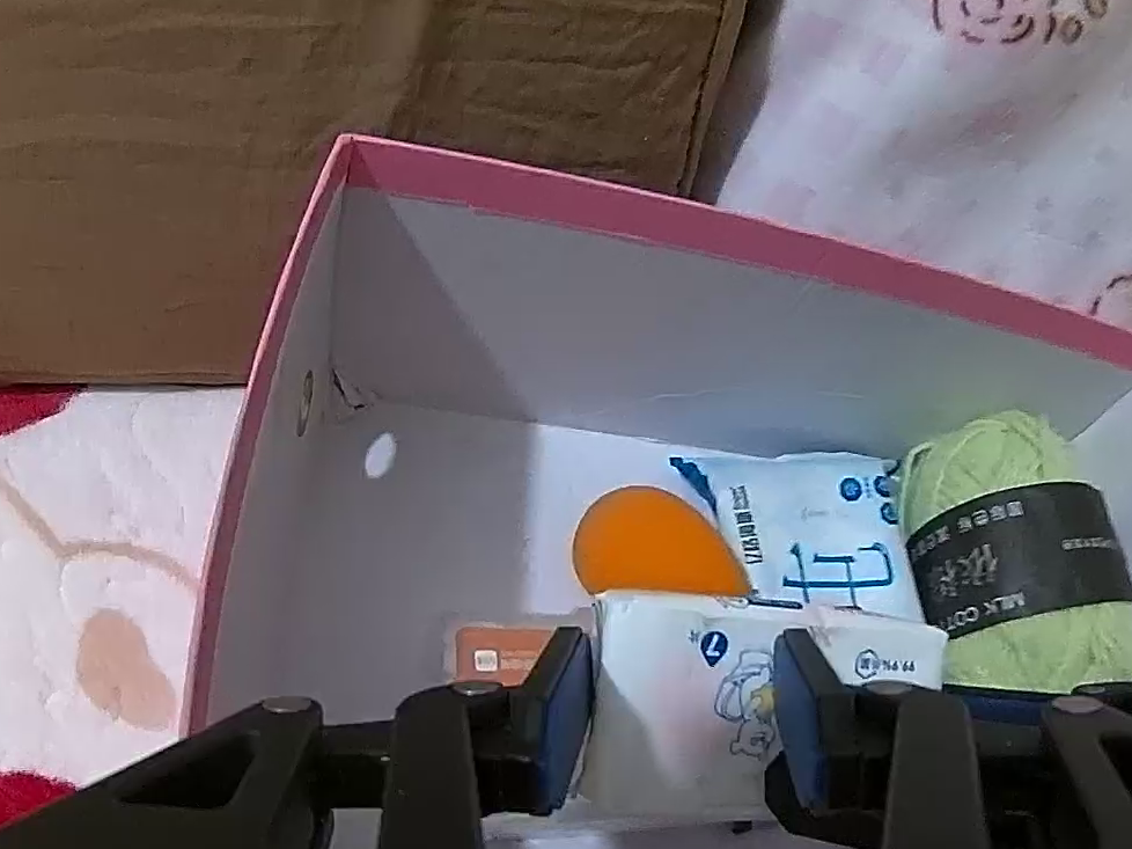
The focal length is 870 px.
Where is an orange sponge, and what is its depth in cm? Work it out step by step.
Position in the image: (639, 534)
Endpoints: (574, 540), (723, 540)
Size in pixels = 723 - 574 = 149 px
Physical size ≈ 4.3 cm
Depth = focal length * physical size / size in pixels = 870 * 4.3 / 149 = 25.1 cm
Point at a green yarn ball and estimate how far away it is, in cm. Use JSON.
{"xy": [1082, 644], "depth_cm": 24.1}
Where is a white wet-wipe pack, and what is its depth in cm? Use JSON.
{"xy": [683, 712], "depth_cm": 14.3}
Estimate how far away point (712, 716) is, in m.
0.145
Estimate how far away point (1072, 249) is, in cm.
27.4
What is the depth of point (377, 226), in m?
0.210
